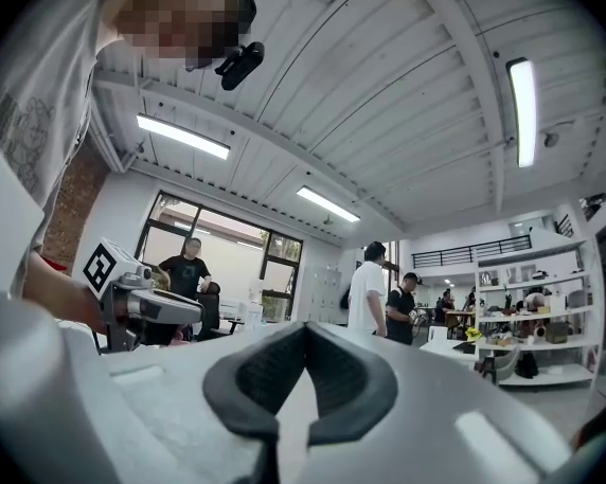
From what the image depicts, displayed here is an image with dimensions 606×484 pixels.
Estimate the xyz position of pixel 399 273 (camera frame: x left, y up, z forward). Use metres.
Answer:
(-4.492, -1.478, 6.645)

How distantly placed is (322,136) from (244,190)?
1.953 metres

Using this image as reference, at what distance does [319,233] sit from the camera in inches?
171.31

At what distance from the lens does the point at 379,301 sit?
3.987 feet

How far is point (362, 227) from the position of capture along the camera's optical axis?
378.5cm

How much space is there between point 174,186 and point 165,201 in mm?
386

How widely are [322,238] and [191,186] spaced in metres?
3.380

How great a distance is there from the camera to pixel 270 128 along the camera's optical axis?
64.27 inches

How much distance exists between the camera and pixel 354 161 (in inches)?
76.37

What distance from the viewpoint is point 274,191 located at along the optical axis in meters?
2.917

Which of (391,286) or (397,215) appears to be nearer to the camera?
(397,215)

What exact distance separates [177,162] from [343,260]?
4.850 meters

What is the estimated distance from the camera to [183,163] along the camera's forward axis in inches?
91.03

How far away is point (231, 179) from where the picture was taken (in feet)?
8.829

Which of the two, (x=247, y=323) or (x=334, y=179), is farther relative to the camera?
(x=247, y=323)

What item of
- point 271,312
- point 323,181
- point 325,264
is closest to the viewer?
point 323,181

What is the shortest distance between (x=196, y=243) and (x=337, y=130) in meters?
2.187

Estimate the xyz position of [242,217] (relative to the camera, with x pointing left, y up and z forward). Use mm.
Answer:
(1394, 558, 3512)

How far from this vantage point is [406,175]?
6.391 feet

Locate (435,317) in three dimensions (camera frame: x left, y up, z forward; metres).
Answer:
(-3.551, -2.022, 3.281)

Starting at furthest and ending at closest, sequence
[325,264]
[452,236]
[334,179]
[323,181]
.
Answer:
[452,236], [325,264], [323,181], [334,179]

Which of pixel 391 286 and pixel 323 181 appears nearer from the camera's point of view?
pixel 323 181

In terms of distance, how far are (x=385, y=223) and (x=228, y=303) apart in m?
3.712
